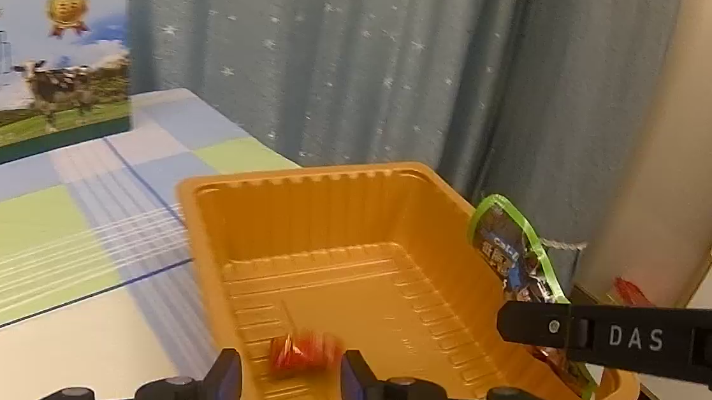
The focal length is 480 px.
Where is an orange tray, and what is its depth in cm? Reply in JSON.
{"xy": [305, 185], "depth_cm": 36.7}
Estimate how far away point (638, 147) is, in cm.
114.7
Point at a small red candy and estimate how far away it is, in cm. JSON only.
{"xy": [301, 351], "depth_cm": 28.6}
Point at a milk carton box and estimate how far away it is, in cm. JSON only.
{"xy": [15, 73], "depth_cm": 42.9}
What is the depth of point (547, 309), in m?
0.17
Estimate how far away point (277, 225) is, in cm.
37.1
